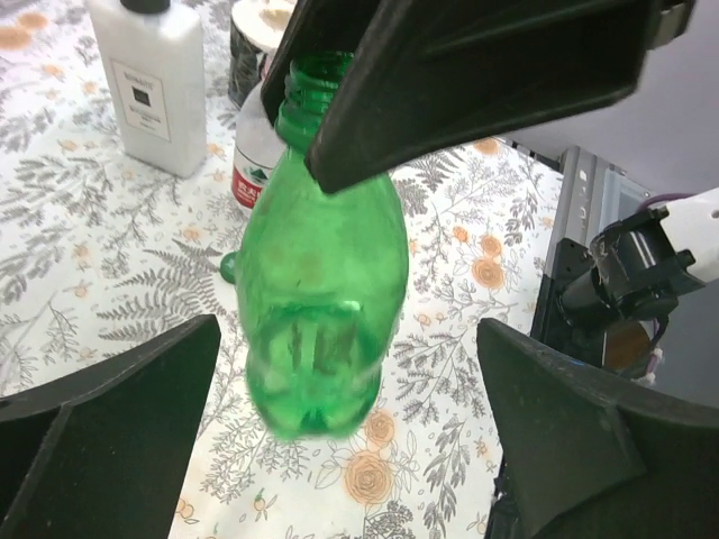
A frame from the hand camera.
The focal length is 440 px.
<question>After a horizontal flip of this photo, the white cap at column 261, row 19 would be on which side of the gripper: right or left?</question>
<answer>right</answer>
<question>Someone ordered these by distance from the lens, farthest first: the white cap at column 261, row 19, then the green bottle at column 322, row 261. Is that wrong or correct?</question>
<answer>correct</answer>
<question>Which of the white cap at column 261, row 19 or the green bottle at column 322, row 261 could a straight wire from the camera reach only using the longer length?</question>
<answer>the white cap</answer>
